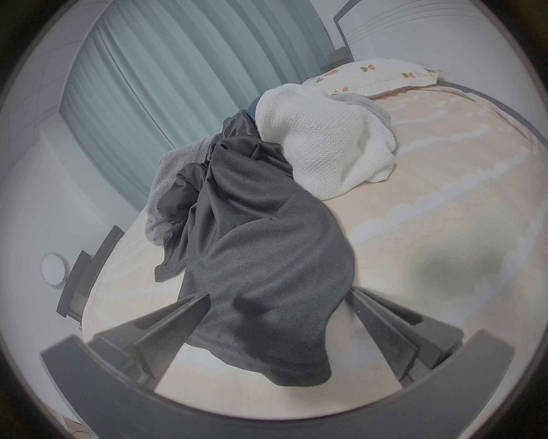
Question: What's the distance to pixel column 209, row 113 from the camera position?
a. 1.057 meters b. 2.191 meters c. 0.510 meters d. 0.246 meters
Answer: a.

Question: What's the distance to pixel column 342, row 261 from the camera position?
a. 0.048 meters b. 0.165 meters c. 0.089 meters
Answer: c.

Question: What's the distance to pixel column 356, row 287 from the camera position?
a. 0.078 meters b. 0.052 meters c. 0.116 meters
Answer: a.

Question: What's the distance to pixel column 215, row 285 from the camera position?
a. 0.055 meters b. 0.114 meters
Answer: b.

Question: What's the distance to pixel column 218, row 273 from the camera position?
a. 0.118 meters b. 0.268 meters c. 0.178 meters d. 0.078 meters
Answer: a.

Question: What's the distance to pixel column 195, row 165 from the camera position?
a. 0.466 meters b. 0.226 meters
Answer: b.

